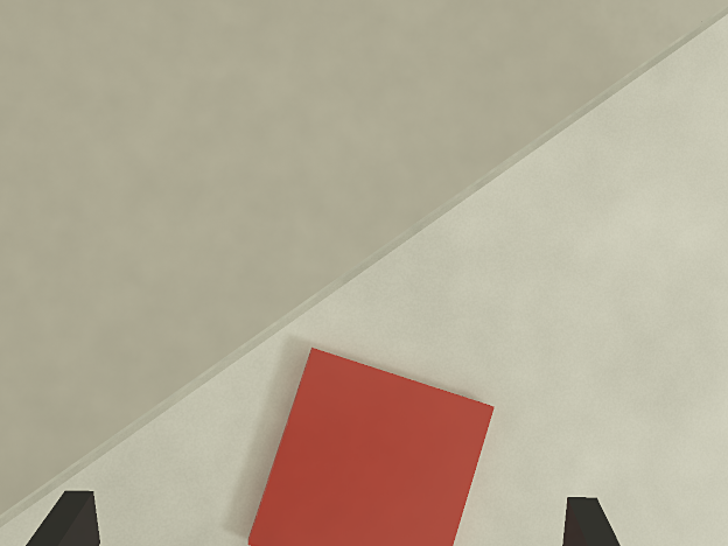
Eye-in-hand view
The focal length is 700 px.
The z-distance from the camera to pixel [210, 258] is 101.5 centimetres.
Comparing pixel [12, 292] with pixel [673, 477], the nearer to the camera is pixel [673, 477].
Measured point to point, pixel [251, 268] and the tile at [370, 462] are 82.7 centimetres apart.
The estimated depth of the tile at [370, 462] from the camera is 21.7 centimetres.
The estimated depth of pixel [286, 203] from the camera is 103.8 centimetres.
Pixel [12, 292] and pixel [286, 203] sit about 40.0 centimetres from each other.
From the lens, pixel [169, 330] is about 100.0 centimetres away.
